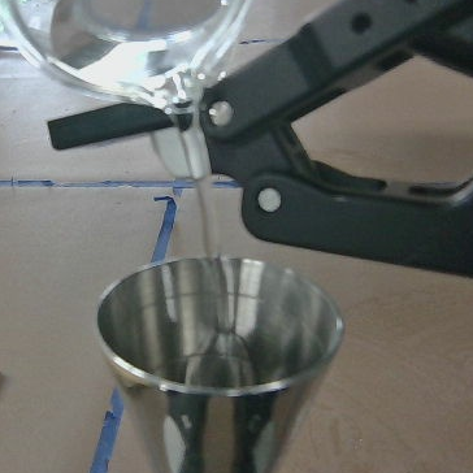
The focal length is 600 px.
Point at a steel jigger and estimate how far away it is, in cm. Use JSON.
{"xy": [218, 368], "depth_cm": 17.6}
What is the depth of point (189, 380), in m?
0.18
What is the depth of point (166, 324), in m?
0.17
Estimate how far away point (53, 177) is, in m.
0.62
